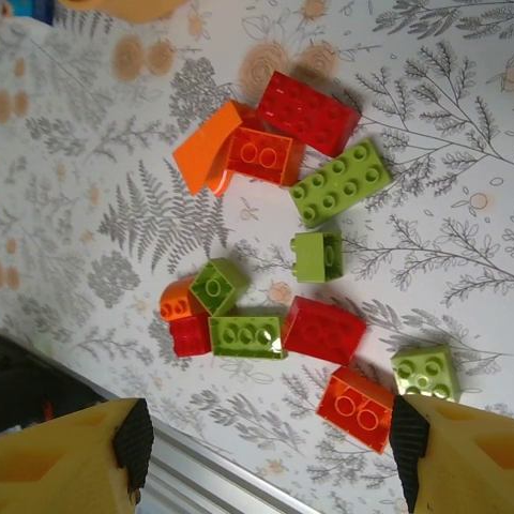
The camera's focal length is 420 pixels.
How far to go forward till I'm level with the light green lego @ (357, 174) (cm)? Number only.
19.0
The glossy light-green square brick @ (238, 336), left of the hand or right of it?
left
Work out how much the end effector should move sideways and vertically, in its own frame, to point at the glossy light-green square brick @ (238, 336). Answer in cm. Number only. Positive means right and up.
-2.1, -11.8
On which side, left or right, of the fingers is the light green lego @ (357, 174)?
right
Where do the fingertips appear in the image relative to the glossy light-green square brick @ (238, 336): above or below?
below
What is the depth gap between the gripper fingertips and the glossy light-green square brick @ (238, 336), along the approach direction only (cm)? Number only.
19.3
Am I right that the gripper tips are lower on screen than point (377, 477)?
no
